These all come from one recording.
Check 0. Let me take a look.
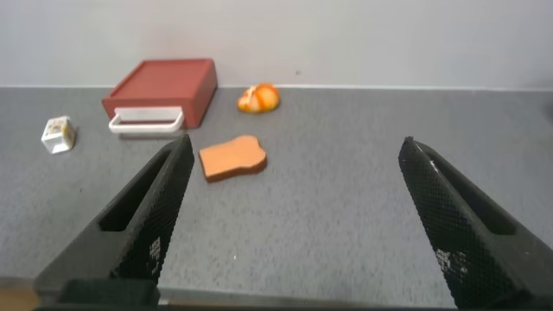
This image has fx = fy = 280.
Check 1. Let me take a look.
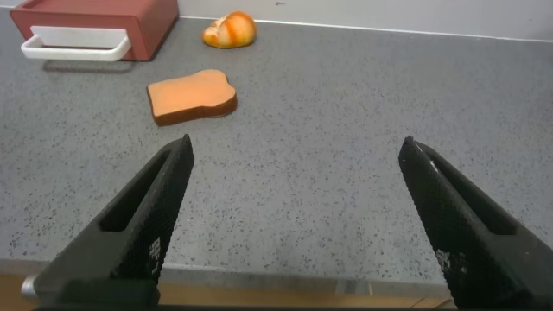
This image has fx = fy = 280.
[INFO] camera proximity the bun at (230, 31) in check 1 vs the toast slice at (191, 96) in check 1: The toast slice
